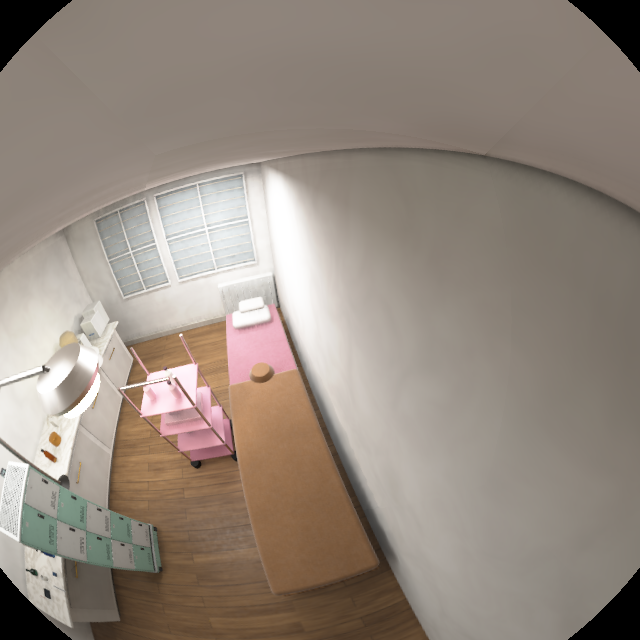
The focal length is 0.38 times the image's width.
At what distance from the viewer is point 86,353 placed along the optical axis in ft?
2.691

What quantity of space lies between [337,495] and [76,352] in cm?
192.9

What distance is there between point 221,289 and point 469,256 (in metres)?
4.062

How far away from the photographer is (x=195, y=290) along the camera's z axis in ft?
13.013

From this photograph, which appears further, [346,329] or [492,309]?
[346,329]

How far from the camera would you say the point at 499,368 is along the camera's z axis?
1.263 ft

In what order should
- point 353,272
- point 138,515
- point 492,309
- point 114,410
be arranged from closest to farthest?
point 492,309 < point 353,272 < point 138,515 < point 114,410

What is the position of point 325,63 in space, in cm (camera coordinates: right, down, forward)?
(0.2, -8.5, 4.8)

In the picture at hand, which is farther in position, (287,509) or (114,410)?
(114,410)

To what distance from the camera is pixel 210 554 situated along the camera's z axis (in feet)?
4.698

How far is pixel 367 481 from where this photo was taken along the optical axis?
1506 mm

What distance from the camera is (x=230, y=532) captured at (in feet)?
5.471

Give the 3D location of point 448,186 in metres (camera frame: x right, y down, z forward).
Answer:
(0.262, -0.273, 0.398)

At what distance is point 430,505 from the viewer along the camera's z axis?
694 mm

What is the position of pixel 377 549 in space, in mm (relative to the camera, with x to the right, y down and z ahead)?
(541, 2160, 1525)

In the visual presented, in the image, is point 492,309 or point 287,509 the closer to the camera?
point 492,309

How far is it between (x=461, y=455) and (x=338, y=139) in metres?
0.800

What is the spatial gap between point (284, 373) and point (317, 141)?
92.93 inches

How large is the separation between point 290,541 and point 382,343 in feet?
5.215

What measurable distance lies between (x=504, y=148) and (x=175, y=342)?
484.2 centimetres

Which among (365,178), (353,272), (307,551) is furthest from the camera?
(307,551)

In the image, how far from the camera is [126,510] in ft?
5.217

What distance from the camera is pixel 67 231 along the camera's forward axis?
7.686 ft
